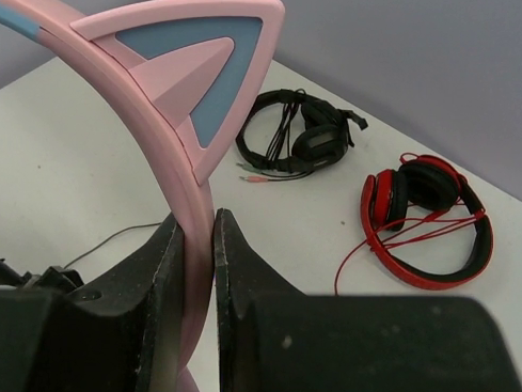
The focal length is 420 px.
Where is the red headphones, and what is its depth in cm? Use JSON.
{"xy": [426, 182], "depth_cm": 58.4}
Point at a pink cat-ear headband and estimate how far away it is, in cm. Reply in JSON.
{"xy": [179, 64], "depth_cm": 10.6}
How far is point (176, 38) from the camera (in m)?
0.105
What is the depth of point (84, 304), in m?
0.071
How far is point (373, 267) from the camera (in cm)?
59.4
